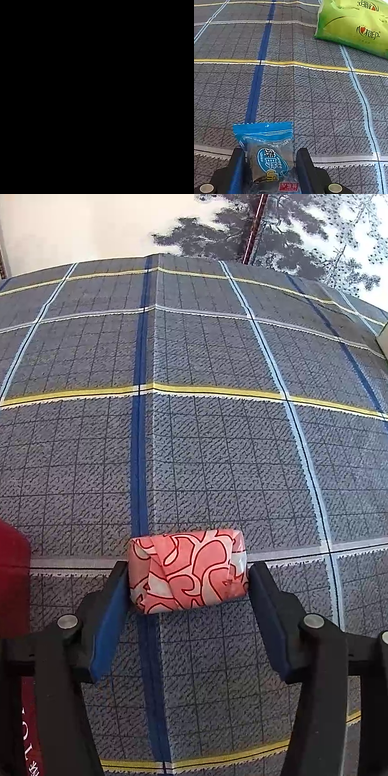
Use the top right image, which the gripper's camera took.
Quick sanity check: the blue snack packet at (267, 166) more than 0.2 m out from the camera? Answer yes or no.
No
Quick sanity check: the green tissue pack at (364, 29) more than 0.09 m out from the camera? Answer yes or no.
Yes
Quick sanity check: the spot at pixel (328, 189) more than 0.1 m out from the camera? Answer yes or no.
No
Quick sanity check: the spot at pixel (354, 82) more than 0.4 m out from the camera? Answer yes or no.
No
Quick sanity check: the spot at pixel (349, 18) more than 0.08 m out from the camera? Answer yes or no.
Yes
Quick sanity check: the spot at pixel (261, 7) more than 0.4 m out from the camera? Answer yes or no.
No
